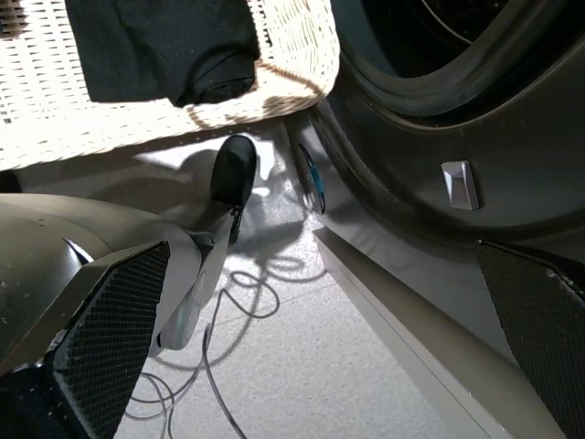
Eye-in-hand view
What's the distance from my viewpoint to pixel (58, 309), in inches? 2.6
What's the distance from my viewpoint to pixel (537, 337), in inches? 3.2
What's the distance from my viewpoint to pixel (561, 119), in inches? 4.9
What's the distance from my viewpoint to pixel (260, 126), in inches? 22.8
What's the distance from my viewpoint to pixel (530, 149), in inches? 5.6
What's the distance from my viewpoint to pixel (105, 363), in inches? 2.7
